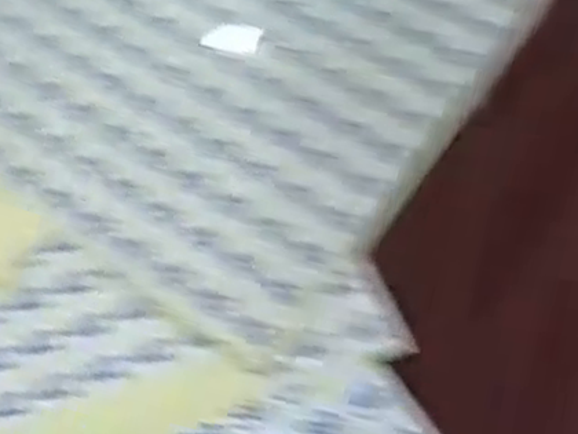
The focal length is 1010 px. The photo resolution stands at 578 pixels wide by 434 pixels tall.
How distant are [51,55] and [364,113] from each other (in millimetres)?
101

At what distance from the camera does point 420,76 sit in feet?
1.045

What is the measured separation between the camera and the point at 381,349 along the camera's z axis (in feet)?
0.904

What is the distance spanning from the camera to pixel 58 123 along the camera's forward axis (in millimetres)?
307

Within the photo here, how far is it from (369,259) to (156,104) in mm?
81

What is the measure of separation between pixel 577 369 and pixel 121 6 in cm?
17.8

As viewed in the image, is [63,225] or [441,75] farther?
[441,75]

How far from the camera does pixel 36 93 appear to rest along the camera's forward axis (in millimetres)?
312

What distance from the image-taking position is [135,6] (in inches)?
13.03

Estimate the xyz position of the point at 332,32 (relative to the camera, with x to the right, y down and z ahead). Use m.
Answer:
(0.014, -0.059, 0.326)

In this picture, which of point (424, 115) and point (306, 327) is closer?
point (306, 327)

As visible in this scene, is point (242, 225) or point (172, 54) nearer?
point (242, 225)

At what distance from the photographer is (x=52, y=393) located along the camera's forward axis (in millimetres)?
268

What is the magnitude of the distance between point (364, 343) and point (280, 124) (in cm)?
7.3

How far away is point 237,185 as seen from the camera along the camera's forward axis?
299mm

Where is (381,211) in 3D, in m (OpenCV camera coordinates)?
(0.026, -0.002, 0.297)

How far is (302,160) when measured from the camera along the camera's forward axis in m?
0.303

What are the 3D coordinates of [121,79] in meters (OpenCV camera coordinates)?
(-0.053, -0.044, 0.316)

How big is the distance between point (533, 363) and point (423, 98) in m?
0.085

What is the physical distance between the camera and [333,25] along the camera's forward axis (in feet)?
1.072
